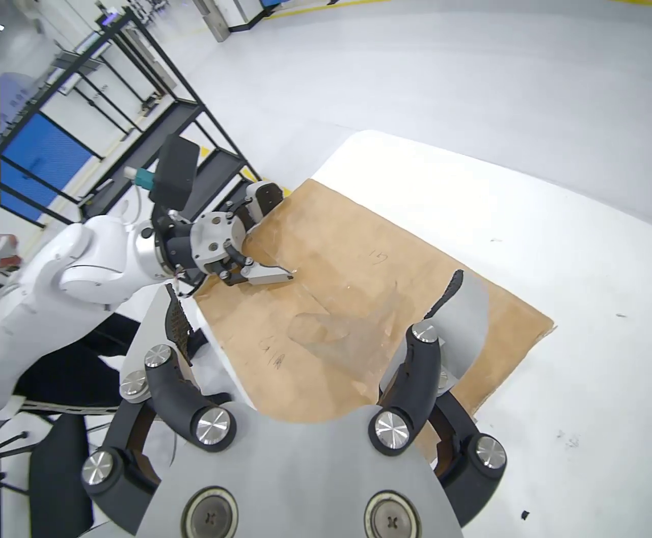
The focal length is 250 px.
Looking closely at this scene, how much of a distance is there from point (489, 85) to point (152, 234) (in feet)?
6.268

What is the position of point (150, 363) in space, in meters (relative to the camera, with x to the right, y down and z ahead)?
(-0.051, 0.031, 0.077)

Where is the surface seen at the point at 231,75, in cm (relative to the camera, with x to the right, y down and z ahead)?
(-100.9, -237.4, 295.2)

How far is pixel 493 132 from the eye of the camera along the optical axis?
46.64 inches

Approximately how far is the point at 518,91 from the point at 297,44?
7.941 ft

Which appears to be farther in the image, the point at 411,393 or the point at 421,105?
the point at 421,105

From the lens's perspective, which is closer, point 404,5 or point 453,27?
point 453,27

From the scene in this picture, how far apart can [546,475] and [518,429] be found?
0.054m

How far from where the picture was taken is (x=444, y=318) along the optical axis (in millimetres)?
85

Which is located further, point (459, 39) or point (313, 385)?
point (459, 39)

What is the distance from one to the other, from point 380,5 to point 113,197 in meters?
3.085

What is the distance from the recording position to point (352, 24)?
2.303 metres

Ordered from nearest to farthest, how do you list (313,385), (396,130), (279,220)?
(313,385) → (279,220) → (396,130)

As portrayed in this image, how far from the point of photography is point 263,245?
0.331m

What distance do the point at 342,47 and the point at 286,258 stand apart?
2.769 m

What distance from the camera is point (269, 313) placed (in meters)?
0.288

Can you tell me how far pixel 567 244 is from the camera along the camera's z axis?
32.2cm

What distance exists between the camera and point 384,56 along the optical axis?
6.044ft

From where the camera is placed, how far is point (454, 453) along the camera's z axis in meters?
0.071

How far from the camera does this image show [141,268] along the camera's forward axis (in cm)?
27.9

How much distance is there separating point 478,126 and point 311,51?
2038 mm

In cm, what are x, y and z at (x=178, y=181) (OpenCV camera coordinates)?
(-12.6, -7.8, 22.8)

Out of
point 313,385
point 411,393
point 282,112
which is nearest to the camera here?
point 411,393
